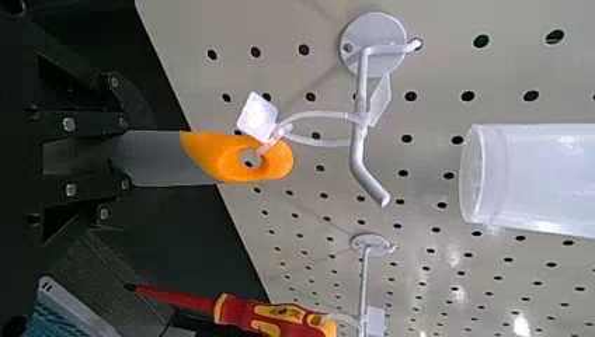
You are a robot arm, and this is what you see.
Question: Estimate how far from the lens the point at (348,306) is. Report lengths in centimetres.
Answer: 36.8 centimetres

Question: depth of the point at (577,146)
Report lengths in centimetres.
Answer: 7.3 centimetres

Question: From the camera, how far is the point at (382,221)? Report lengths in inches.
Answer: 9.7 inches

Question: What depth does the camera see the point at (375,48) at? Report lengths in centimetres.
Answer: 15.0 centimetres

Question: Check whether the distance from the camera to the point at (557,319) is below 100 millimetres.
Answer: no

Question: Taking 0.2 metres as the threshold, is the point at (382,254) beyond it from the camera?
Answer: yes

